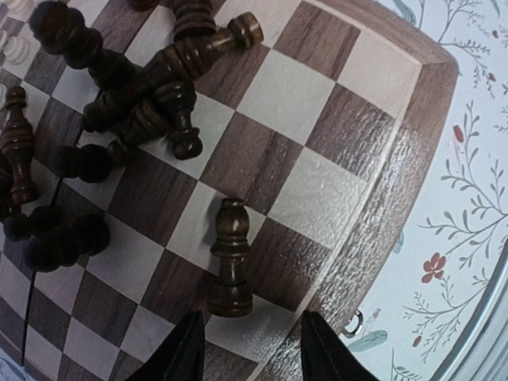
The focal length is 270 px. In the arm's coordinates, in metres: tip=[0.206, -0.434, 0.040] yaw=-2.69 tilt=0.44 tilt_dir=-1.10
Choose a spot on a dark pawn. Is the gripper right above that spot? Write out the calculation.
Dark pawn: at (230, 298)
Spot straight below the gripper: (252, 312)
Offset right in the picture ≈ -0.008 m
Offset up in the picture ≈ 0.012 m
Picture right, in the arm's axes = (cos(yaw), sin(yaw)) = (cos(-2.69), sin(-2.69)) = (-0.900, -0.436)
Picture up, in the arm's axes = (-sin(yaw), cos(yaw)) = (0.436, -0.900)
Move = offset right * picture right + offset up * picture up = -0.008 * (-0.900, -0.436) + 0.012 * (0.436, -0.900) = (0.012, -0.007) m
New position = tip + move = (0.206, -0.434) + (0.012, -0.007) = (0.218, -0.441) m
Length of the move = sqrt(0.012^2 + (-0.007)^2) = 0.014 m
Lined up (within 0.02 m)? 0.014 < 0.02, so yes
